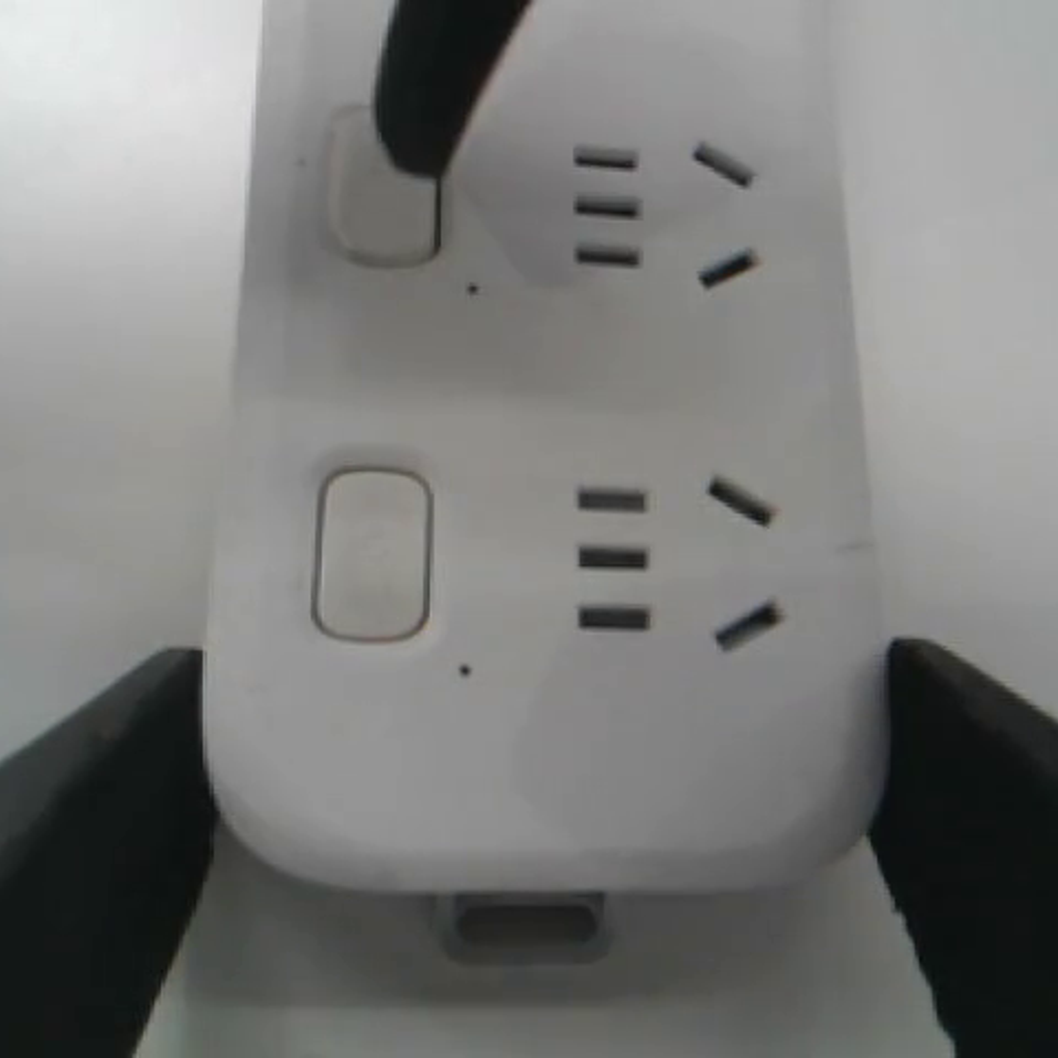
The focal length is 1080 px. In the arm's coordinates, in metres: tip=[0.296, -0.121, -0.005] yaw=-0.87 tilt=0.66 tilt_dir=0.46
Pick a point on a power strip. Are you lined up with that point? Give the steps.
Power strip: at (538, 730)
Where the gripper would land, going straight down: (548, 769)
Error right in the picture ~ -0.005 m
Error up in the picture ~ 0.004 m
Picture right, in the arm's axes = (cos(yaw), sin(yaw)) = (cos(-0.87), sin(-0.87)) = (0.645, -0.764)
Picture up, in the arm's axes = (-sin(yaw), cos(yaw)) = (0.764, 0.645)
Move = error right * picture right + error up * picture up = -0.005 * (0.645, -0.764) + 0.004 * (0.764, 0.645) = (0.000, 0.006) m
Goal = tip + move = (0.296, -0.121) + (0.000, 0.006) = (0.296, -0.115) m
Length of the move = sqrt(0.000**2 + 0.006**2) = 0.006 m
Lined up (within 0.02 m)? 0.006 < 0.02, so yes
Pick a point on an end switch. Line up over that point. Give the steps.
End switch: at (373, 554)
Where the gripper would land, going straight down: (548, 769)
Error right in the picture ~ -0.021 m
Error up in the picture ~ 0.020 m
Picture right, in the arm's axes = (cos(yaw), sin(yaw)) = (cos(-0.87), sin(-0.87)) = (0.645, -0.764)
Picture up, in the arm's axes = (-sin(yaw), cos(yaw)) = (0.764, 0.645)
Move = error right * picture right + error up * picture up = -0.021 * (0.645, -0.764) + 0.020 * (0.764, 0.645) = (0.002, 0.029) m
Goal = tip + move = (0.296, -0.121) + (0.002, 0.029) = (0.298, -0.092) m
Length of the move = sqrt(0.002**2 + 0.029**2) = 0.029 m
Already lined up (within 0.02 m)? 0.029 >= 0.02, so no
